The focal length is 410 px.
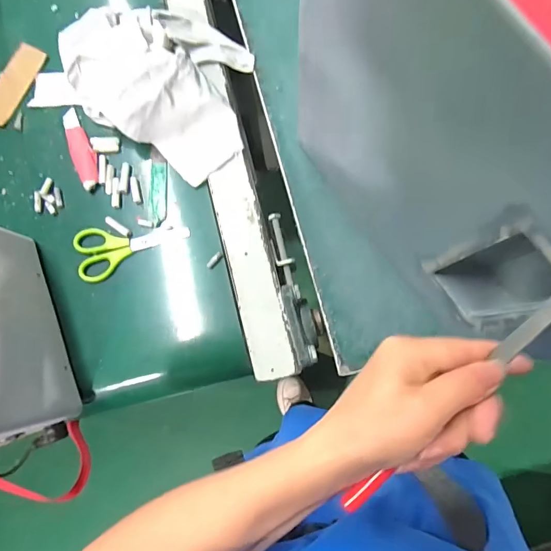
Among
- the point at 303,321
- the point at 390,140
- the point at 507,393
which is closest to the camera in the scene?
the point at 390,140

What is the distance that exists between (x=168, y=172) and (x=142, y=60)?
114 millimetres

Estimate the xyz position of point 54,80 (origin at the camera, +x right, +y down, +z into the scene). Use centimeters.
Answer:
(-27.2, -23.8, 51.8)

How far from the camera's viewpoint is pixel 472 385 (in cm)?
20.9

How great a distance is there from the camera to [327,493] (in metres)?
0.212

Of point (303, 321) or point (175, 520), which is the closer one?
point (175, 520)

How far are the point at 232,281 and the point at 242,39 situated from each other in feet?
1.003

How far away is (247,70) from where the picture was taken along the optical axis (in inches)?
20.07

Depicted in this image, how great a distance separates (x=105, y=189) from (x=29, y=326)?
0.175 metres

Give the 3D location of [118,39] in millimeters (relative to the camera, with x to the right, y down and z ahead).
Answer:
(-161, -241, 435)

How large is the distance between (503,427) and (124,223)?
1.208 meters

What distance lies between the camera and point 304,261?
0.474 meters

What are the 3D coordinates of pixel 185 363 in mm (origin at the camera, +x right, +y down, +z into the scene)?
(-102, 100, 462)

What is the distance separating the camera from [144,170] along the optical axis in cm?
49.1

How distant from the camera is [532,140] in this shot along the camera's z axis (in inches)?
7.30

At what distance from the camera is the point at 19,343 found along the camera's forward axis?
389 mm

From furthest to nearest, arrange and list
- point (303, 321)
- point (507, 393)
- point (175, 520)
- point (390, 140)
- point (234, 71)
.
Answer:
1. point (507, 393)
2. point (234, 71)
3. point (303, 321)
4. point (390, 140)
5. point (175, 520)

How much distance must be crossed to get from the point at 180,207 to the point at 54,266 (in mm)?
163

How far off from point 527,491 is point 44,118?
1.382m

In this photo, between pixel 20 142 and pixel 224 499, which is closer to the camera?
pixel 224 499

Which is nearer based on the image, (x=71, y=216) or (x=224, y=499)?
(x=224, y=499)

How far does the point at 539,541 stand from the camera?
1.022m

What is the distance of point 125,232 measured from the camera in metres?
0.475
